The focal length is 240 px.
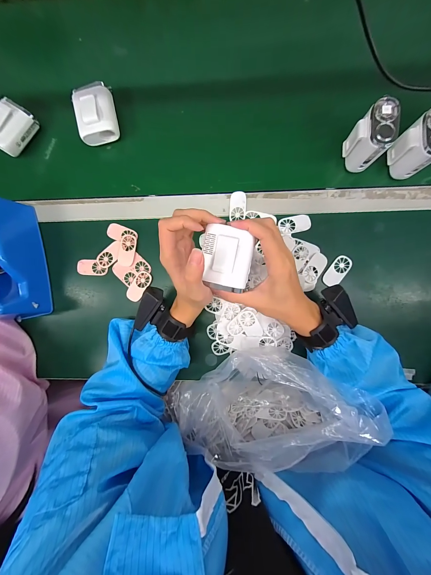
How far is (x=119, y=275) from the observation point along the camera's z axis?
0.439m

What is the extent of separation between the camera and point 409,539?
190mm

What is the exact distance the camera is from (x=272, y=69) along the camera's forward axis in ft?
1.402

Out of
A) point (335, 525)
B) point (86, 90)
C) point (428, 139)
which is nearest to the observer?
point (335, 525)

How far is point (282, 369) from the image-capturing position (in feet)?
0.908

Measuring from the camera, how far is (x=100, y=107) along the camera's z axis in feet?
1.335

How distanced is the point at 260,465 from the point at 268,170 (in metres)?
0.497

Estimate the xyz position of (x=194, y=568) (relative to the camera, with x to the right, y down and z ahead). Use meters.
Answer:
(-0.016, 0.213, 0.180)

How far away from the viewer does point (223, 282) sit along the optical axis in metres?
0.305

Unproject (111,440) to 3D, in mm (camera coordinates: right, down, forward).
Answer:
(-134, 196, 305)

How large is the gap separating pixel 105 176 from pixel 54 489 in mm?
477

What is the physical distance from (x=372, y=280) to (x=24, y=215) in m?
0.625

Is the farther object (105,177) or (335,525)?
(105,177)

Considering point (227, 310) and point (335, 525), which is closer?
point (335, 525)

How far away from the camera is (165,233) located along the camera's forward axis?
0.898ft

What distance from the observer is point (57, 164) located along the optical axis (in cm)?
48.3

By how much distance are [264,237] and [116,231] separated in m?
0.291

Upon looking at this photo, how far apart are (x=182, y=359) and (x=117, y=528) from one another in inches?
7.72

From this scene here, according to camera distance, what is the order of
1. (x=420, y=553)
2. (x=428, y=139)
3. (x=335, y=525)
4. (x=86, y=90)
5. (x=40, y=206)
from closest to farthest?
(x=420, y=553) → (x=335, y=525) → (x=428, y=139) → (x=86, y=90) → (x=40, y=206)

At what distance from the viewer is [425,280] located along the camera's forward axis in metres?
0.409

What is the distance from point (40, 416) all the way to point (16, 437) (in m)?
0.069

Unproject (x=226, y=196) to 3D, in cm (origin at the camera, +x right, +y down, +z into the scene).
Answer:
(2.0, -16.5, 43.0)

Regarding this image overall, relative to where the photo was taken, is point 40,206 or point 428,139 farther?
point 40,206
